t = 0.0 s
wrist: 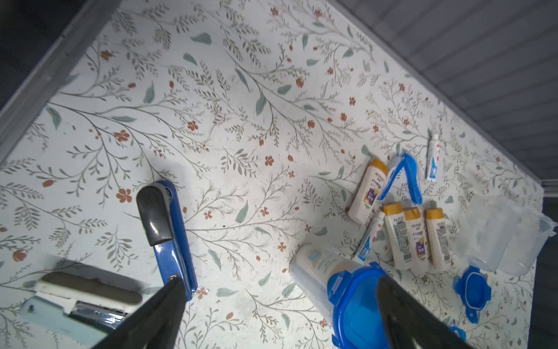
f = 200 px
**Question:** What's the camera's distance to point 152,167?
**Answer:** About 10.7 in.

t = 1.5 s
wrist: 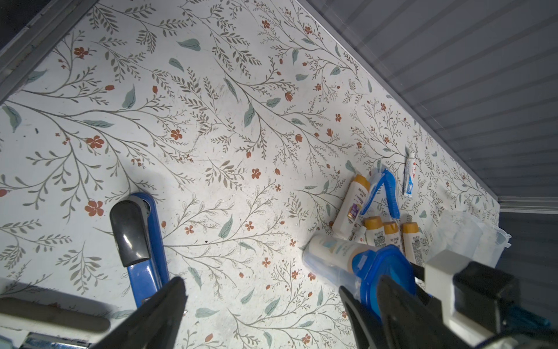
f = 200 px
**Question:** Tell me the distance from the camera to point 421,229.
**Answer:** About 19.0 in.

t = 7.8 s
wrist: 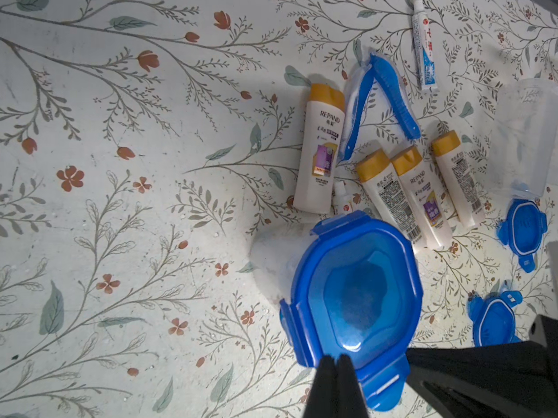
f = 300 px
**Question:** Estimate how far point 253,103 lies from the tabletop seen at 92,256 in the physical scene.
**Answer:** About 6.9 in.

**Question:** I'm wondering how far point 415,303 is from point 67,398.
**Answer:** About 10.1 in.

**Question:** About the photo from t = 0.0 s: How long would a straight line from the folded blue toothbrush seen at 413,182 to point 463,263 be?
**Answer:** About 9.4 in.

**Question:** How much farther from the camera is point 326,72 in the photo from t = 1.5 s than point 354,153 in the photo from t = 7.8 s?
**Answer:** 3.1 in.

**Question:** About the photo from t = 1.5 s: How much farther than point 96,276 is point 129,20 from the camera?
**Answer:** About 1.5 in.

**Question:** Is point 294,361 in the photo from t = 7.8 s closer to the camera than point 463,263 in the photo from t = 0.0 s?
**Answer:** Yes.

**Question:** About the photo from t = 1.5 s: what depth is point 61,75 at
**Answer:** About 9.2 in.

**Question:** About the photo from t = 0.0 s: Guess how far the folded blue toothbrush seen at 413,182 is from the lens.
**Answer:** About 16.2 in.

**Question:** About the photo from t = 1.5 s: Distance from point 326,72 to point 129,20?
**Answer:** About 13.0 in.

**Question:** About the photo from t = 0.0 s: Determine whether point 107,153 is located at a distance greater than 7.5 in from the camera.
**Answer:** Yes.

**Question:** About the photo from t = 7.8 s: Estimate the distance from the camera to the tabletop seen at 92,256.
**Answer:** About 10.1 in.

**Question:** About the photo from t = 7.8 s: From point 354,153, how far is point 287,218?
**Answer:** About 4.1 in.

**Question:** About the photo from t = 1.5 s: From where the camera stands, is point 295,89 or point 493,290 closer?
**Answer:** Point 493,290.

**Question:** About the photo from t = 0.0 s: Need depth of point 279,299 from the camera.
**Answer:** About 12.3 in.

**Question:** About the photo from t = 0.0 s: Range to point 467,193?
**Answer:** About 19.0 in.

